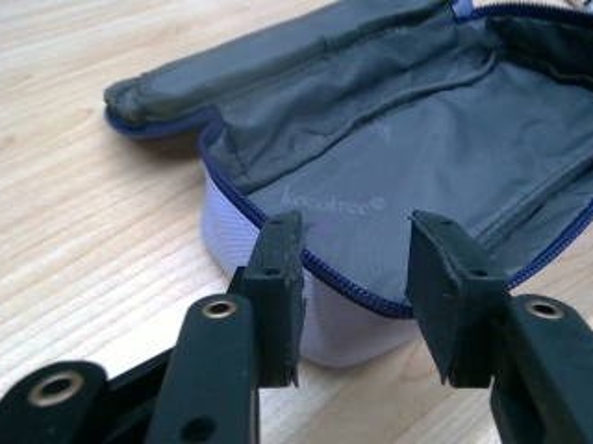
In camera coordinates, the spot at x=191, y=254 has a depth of 17.1 centimetres.
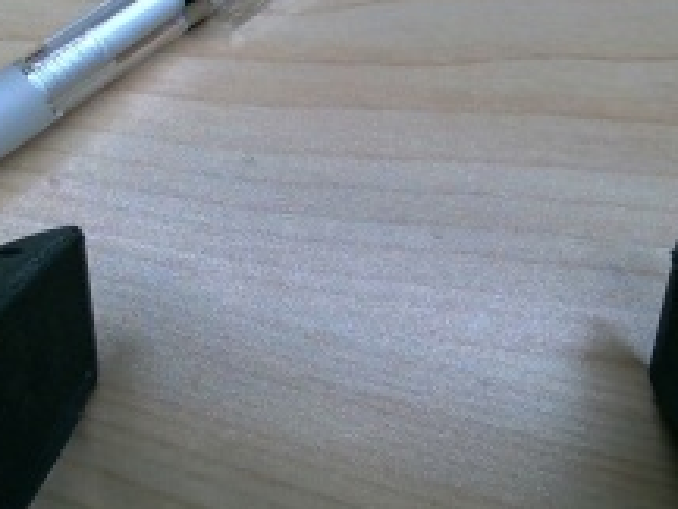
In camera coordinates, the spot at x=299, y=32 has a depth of 12.9 centimetres.
